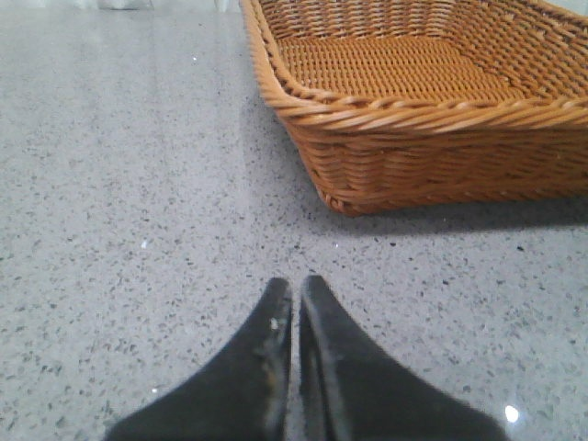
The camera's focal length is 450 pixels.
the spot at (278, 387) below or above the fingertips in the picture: Below.
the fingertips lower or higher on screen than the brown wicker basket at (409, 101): Lower.
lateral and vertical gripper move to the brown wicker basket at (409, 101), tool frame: 0.045m to the right / 0.047m up.
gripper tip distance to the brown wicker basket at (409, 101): 0.101m.
